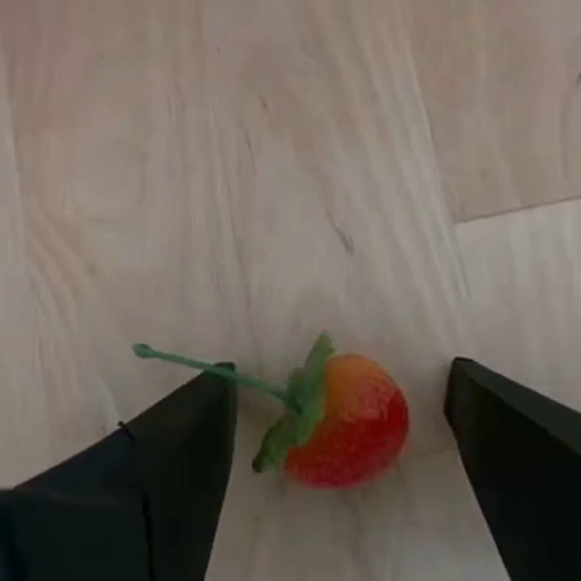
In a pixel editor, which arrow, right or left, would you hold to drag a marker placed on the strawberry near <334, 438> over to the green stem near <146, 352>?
left
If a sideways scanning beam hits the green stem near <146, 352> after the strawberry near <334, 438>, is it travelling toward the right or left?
left
